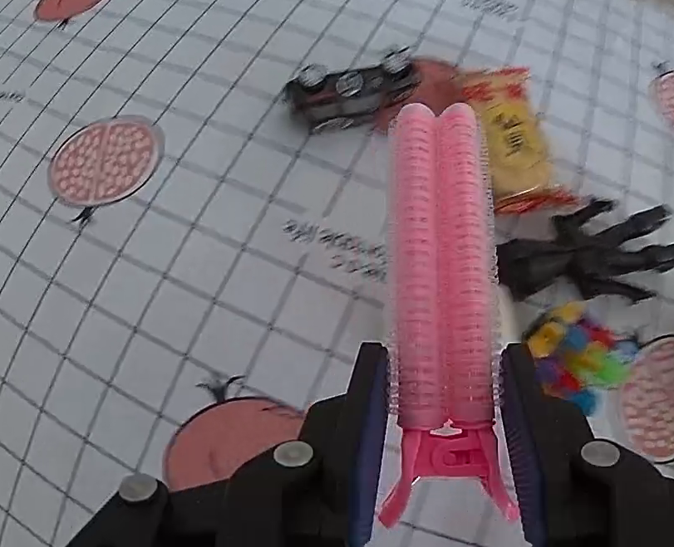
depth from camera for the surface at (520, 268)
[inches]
8in
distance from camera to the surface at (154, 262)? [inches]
10in
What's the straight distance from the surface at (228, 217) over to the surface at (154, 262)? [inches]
2in
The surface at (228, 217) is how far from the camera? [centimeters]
25cm
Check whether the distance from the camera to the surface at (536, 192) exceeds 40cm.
no
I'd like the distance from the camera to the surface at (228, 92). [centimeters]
28cm
